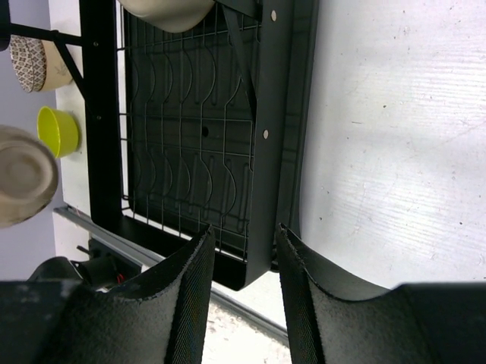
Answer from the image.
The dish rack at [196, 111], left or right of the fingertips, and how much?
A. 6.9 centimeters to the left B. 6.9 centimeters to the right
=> A. 6.9 centimeters to the left
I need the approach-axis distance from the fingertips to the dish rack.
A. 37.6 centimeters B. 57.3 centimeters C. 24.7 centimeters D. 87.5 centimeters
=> C. 24.7 centimeters
